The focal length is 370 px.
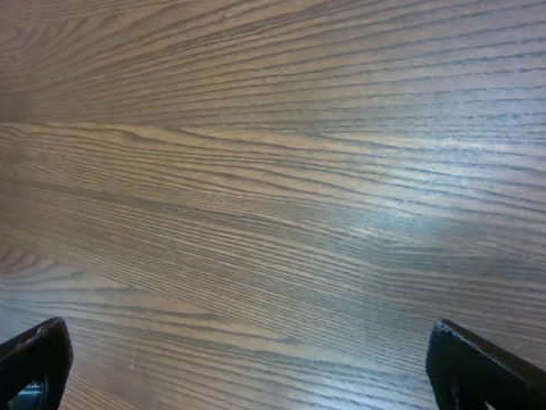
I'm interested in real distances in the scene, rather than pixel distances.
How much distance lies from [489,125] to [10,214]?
0.531 meters

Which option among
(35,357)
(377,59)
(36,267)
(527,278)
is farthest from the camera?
(36,267)

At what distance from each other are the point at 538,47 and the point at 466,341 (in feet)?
0.758

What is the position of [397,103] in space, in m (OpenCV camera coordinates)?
(0.088, -0.072, 0.267)

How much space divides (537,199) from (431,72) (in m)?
0.105

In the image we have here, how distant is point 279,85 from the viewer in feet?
0.998

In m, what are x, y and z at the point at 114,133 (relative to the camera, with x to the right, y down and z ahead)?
(-0.169, -0.076, 0.381)

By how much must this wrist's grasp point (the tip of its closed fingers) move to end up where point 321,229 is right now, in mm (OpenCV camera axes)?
(44, -16, 194)

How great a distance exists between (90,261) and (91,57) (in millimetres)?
228

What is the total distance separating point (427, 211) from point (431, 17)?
13.2 cm

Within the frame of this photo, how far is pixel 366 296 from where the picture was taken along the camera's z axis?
10.78 inches

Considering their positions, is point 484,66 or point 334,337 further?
point 334,337

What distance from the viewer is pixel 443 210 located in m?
0.255

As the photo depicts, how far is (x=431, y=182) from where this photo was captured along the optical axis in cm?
25.8

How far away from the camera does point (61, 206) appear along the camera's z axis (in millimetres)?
415

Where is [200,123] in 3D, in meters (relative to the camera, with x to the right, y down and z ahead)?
(-0.067, -0.075, 0.335)

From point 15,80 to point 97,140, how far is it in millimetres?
185

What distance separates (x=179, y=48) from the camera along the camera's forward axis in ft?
1.138

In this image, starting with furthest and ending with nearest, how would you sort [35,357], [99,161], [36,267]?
[36,267]
[99,161]
[35,357]

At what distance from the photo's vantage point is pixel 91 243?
0.393 m

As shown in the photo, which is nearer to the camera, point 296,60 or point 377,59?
point 377,59

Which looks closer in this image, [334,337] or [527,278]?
[527,278]

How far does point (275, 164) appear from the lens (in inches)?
12.00

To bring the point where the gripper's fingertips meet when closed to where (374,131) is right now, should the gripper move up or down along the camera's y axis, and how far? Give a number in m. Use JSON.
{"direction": "up", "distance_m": 0.088}

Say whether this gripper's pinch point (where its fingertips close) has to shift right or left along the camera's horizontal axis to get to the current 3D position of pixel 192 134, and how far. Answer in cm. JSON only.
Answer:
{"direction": "left", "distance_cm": 6.8}

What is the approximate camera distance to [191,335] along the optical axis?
337mm

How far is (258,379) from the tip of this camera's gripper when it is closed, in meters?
0.242
